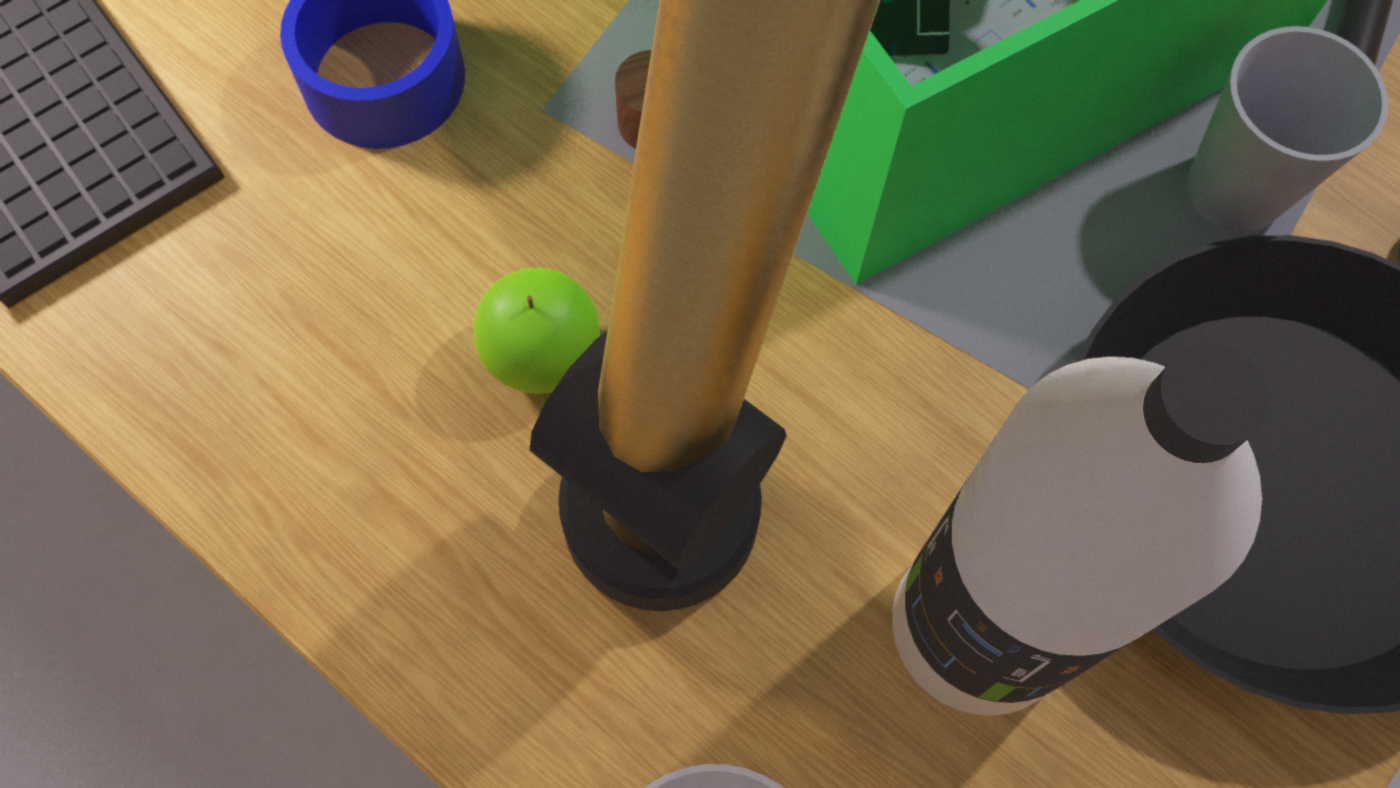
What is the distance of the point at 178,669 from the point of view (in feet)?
4.483

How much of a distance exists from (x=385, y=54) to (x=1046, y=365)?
406 millimetres

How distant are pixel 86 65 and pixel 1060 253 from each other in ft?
1.778

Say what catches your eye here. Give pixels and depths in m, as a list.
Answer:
- bottle (1085,526): 0.429 m

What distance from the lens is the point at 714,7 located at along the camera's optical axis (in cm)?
34.2

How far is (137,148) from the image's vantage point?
2.437 feet

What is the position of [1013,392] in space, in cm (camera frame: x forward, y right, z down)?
(72.0, 16.3, -0.1)

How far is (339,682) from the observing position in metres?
0.660

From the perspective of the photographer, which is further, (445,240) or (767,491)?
(445,240)

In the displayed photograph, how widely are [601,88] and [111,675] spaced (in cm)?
90.2

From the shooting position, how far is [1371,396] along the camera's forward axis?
71.8 centimetres

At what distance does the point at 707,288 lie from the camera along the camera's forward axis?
438 millimetres

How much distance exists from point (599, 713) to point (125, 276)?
1.125 feet

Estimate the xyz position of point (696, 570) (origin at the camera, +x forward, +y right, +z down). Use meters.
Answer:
(0.647, -0.002, 0.082)

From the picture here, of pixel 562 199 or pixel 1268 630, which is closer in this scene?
pixel 1268 630

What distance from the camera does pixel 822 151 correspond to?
1.303 ft

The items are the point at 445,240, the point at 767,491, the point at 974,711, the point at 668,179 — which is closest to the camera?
the point at 668,179

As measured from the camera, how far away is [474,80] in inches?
30.79
